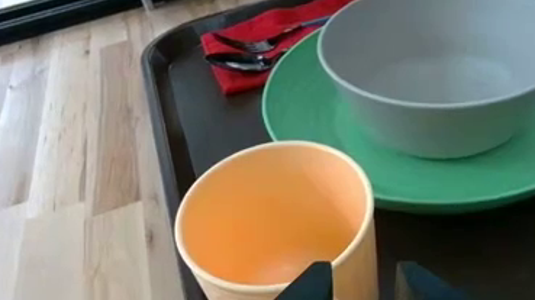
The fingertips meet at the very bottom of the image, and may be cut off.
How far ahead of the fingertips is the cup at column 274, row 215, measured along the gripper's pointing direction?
5.5 inches.

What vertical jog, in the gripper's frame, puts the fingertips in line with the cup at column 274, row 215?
Down: 1.4 inches.

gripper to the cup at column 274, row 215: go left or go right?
Left.

